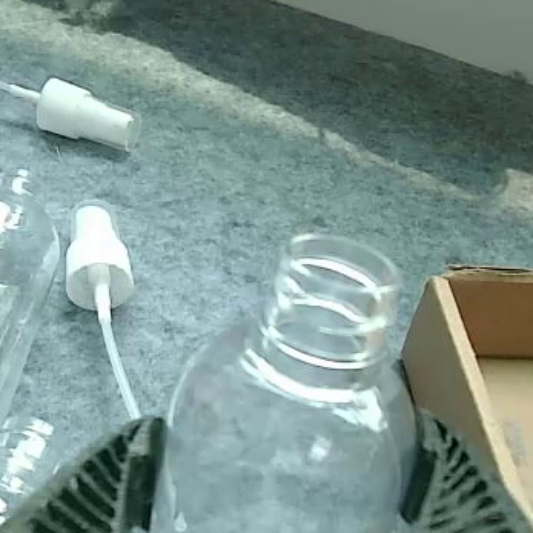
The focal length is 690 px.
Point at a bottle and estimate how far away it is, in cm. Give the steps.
Position in the image: (281, 487)
Endpoints: (167, 437), (402, 487)
Size in the image = √((402 − 167)² + (487 − 437)²) = 240 px
Physical size ≈ 4.3 cm
Distance from the camera = focal length × physical size / size in the image = 690 × 4.3 / 240 = 12.4 cm
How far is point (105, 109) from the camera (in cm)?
30.0
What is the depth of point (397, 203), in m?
0.314
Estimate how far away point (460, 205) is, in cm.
32.0
